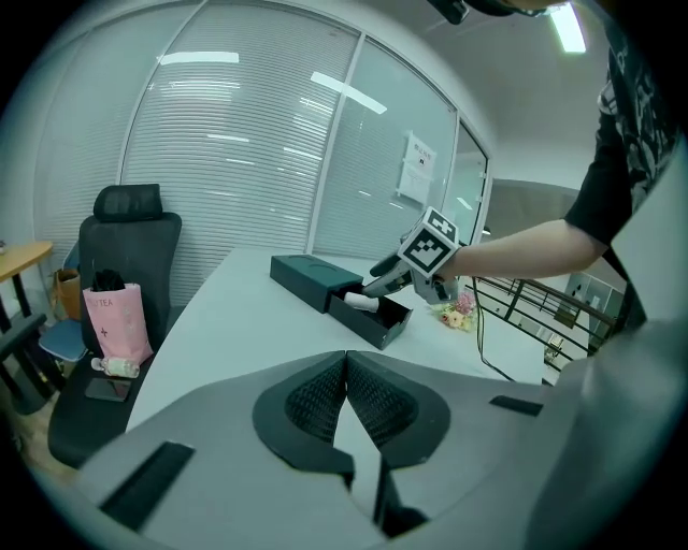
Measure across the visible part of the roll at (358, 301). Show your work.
Physical size ≈ 8.3 cm
Endpoints: (344, 298), (377, 306)
Size in the image = √((377 - 344)² + (306 - 298)²) = 34 px
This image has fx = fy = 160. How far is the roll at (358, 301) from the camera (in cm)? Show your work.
Depth = focal length · physical size / size in the image = 160 · 8.3 / 34 = 39.1 cm
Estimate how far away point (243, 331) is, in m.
0.248
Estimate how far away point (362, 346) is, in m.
0.286
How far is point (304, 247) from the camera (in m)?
0.925
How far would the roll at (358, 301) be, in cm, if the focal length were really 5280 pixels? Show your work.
Depth = focal length · physical size / size in the image = 5280 · 8.3 / 34 = 1288.9 cm
